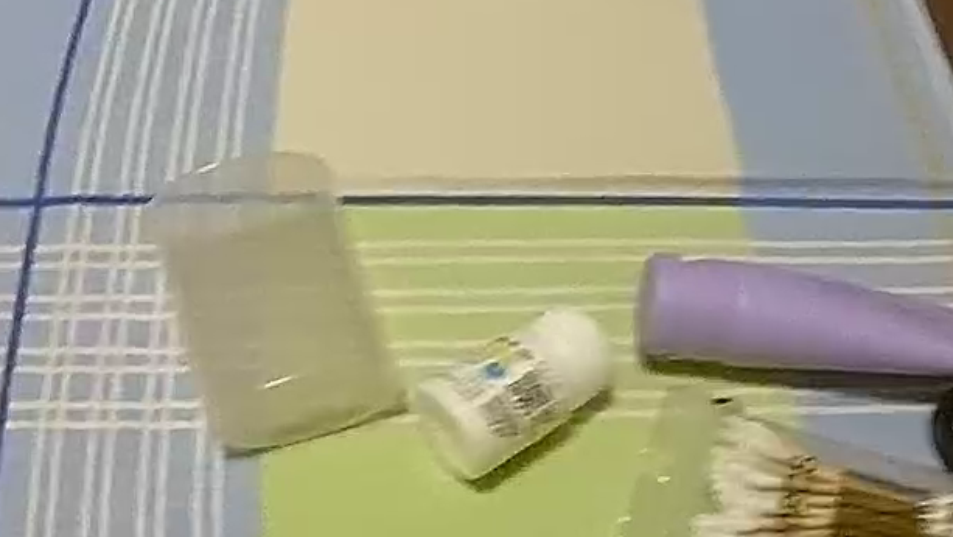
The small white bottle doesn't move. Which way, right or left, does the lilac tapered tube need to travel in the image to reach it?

left

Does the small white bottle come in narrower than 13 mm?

no

